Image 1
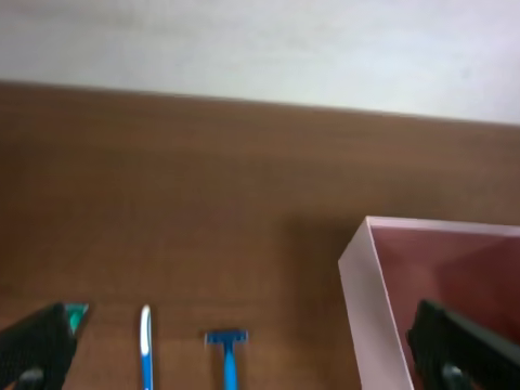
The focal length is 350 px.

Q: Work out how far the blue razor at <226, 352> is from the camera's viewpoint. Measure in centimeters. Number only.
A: 33.3
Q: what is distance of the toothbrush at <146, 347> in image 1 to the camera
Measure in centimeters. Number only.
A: 33.0
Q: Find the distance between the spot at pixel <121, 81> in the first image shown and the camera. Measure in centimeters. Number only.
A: 60.0
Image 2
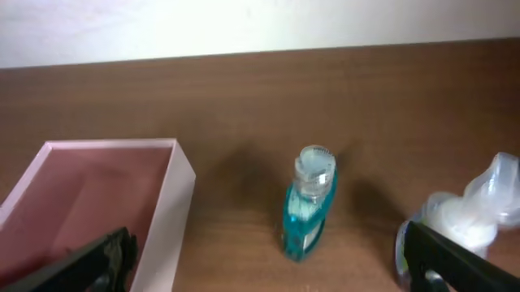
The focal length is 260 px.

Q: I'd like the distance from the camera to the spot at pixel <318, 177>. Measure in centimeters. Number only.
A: 20.0
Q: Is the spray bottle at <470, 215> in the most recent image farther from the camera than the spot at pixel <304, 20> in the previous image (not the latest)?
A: Nope
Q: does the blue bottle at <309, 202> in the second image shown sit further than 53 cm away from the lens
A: Nope
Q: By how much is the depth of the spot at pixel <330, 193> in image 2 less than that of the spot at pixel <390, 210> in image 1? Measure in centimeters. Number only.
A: 27.5
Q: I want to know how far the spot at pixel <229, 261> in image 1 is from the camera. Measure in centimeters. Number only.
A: 41.5
